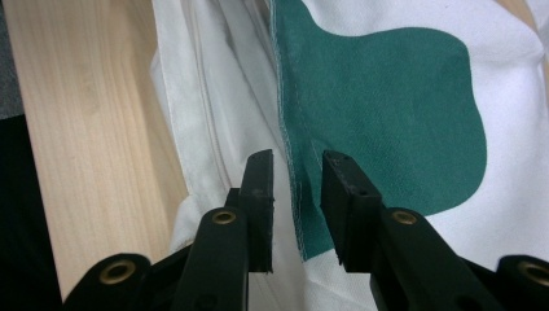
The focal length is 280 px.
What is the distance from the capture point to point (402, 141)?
139 mm

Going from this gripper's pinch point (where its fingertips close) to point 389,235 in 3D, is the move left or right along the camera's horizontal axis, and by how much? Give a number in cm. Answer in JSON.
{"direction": "right", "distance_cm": 1.8}

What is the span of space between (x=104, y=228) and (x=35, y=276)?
4.78 inches

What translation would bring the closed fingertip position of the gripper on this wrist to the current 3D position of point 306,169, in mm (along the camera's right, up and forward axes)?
(5, 0, 11)

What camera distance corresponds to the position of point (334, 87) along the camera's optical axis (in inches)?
5.75

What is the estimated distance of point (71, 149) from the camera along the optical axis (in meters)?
0.17

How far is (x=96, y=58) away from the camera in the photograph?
0.639ft

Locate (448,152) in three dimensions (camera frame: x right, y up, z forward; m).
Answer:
(0.088, 0.001, 0.142)

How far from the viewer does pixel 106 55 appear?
0.20 metres

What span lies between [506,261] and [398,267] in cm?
2.4

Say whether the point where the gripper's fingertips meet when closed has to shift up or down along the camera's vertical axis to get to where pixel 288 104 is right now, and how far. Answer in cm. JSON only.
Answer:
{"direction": "up", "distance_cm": 3.1}

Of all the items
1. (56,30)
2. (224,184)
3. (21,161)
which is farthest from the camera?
(21,161)

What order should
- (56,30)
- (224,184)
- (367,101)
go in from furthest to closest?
(56,30)
(224,184)
(367,101)

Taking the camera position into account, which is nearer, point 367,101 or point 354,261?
point 354,261

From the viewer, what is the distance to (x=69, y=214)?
0.17m

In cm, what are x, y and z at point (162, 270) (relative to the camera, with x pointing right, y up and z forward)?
(-2.6, -2.6, 6.4)

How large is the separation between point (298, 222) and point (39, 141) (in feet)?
0.55

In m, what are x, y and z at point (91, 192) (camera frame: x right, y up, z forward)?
(-0.111, -0.023, 0.171)

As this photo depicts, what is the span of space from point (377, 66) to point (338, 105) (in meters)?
0.03

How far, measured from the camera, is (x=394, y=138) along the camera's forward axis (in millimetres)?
139

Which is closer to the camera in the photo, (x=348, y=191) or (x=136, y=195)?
(x=348, y=191)

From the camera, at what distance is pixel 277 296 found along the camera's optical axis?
0.513 feet

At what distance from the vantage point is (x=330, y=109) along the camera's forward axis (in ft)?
0.47

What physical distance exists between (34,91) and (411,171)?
0.23 meters

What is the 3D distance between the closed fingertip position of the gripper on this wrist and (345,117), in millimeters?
49

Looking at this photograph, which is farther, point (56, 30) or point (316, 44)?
point (56, 30)

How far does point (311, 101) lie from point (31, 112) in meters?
0.18
